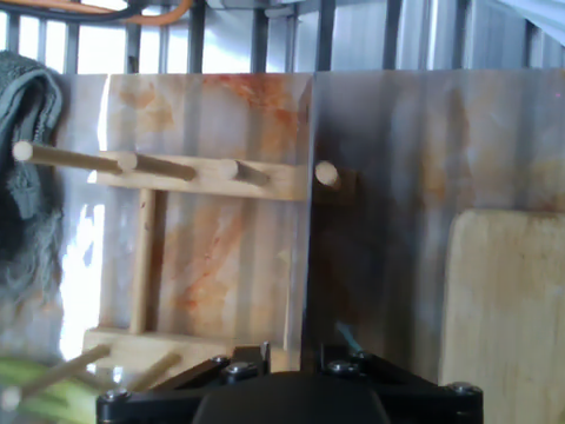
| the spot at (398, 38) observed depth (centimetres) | 31.2 |
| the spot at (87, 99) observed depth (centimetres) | 33.6 |
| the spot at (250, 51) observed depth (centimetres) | 32.3 |
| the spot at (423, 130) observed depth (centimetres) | 31.1 |
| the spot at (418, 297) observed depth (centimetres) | 31.4 |
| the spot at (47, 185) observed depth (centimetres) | 33.6 |
